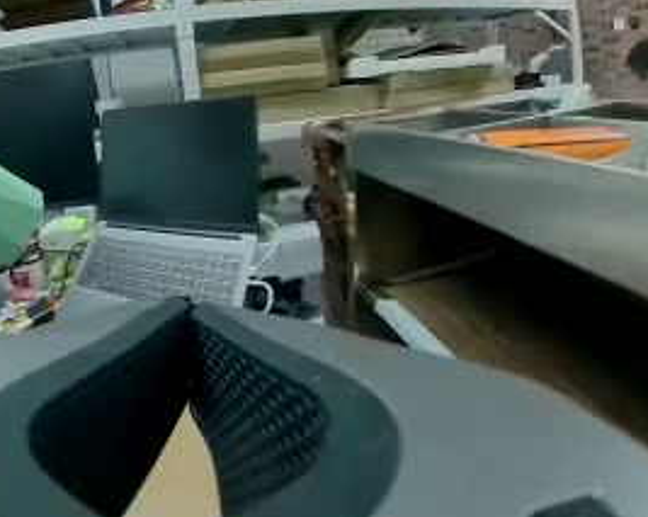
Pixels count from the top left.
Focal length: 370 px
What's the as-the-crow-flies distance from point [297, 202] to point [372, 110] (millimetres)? 463 mm
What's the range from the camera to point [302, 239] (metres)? 1.34 m
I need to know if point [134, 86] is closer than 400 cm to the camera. Yes
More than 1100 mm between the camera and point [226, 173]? No
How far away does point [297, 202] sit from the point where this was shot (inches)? 58 in
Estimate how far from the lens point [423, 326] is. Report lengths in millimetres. 591 mm
